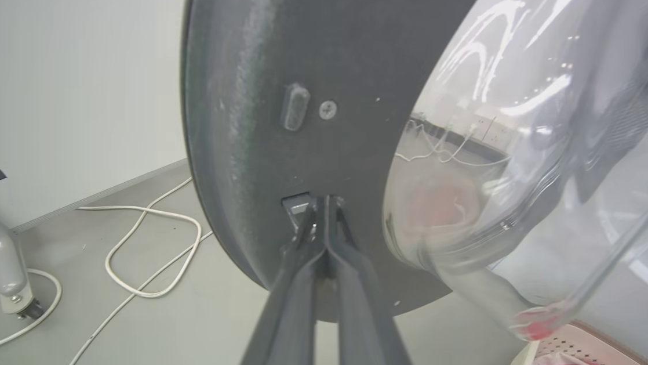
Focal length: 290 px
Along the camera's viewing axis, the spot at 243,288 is 25 inches out.
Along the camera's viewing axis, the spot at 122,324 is 22 inches out.
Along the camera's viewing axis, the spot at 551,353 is 18 inches out.
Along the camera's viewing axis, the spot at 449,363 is 20 inches out.
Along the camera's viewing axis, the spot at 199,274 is 26 inches out.
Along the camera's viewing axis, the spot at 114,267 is 26 inches out.
